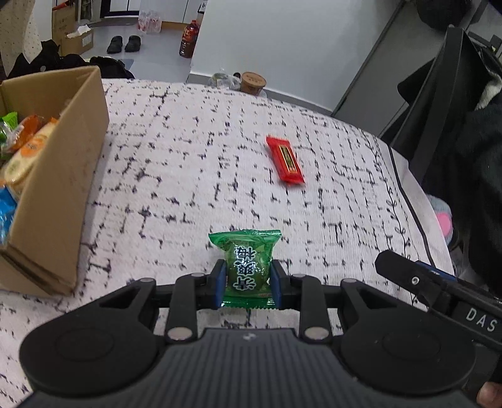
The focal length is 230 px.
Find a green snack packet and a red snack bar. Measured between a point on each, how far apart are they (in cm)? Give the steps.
Green snack packet: pixel (248, 264), depth: about 14.0 cm
Red snack bar: pixel (285, 159), depth: about 26.8 cm
Offset in the image plane: about 10.2 cm
Depth offset = 26.8 - 14.0 = 12.8 cm
Distance = sqrt(offset in the image plane^2 + depth offset^2) = sqrt(10.2^2 + 12.8^2) = 16.4 cm
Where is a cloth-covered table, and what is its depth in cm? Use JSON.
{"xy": [176, 163], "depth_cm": 24.6}
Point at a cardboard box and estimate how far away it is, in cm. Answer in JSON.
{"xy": [60, 185], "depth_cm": 12.4}
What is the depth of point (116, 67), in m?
0.795
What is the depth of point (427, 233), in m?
0.269
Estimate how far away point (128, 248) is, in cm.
18.1
